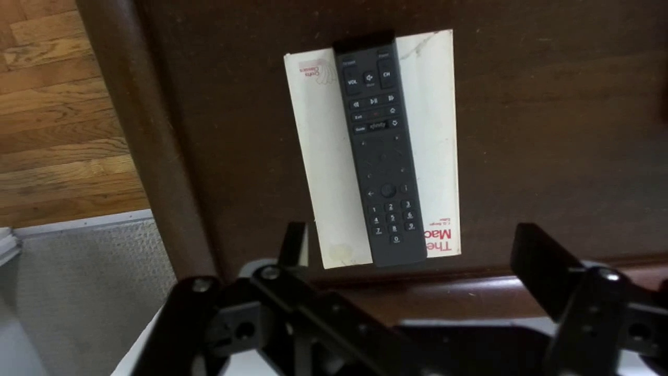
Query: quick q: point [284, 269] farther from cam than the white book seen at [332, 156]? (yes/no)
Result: No.
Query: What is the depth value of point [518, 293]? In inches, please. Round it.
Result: Around 14 in.
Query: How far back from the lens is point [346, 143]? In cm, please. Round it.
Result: Around 31 cm.
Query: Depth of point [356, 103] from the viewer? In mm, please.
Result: Around 285 mm.
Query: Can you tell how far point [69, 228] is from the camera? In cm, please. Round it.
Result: Around 118 cm.
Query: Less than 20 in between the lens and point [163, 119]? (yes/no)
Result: Yes.
